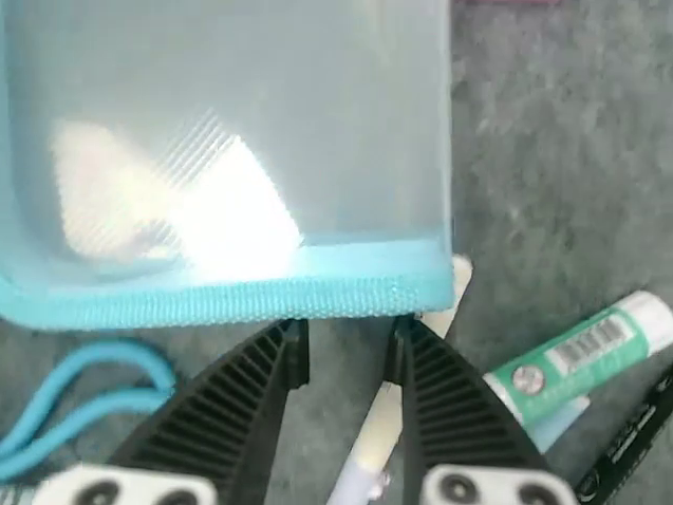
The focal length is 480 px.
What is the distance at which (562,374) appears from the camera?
0.491 feet

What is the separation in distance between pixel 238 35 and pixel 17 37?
6.0 centimetres

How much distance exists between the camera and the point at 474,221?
0.514 feet

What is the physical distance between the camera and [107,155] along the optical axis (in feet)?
0.455

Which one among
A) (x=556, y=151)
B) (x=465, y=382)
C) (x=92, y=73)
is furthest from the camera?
(x=556, y=151)

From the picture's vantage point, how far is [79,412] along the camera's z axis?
147mm

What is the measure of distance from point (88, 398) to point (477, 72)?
158mm

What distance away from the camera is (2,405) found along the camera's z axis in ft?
0.477

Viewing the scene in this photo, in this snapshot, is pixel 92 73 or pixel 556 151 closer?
pixel 92 73

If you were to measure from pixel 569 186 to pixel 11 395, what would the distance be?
18.9 centimetres

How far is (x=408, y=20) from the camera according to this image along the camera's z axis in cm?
14.5

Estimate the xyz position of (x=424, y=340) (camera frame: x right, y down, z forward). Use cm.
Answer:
(2.2, 2.2, 11.9)

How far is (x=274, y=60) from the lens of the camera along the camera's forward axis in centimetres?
14.2

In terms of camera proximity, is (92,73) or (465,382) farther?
(92,73)

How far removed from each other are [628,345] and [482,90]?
94mm

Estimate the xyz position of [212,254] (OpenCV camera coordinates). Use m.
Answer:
(-0.038, 0.000, 0.146)

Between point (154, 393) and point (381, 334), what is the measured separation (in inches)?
2.88

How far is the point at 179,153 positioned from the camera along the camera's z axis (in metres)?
0.142

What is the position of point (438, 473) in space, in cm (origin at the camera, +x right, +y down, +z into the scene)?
(1.6, 3.5, 7.5)

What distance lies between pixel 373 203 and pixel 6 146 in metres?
0.105

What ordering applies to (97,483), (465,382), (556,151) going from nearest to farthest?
1. (97,483)
2. (465,382)
3. (556,151)

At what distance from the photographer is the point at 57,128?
137 mm

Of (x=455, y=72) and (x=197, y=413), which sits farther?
(x=455, y=72)
